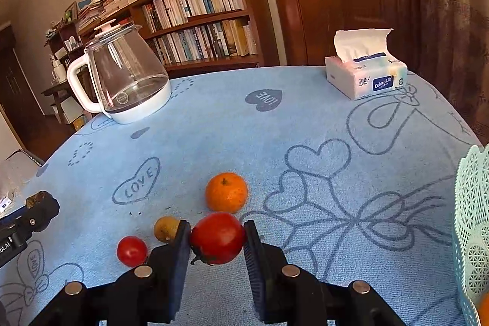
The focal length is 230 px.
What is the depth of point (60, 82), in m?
1.961
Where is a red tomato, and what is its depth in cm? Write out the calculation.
Location: (218, 238)
Endpoints: (217, 212), (217, 264)
Size in the image = 264 - 212 = 52 px
Actual size ~ 2.6 cm
Distance = focal length * actual size / size in the image = 230 * 2.6 / 52 = 11.5 cm
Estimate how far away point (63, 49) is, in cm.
209.8
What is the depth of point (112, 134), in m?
0.414
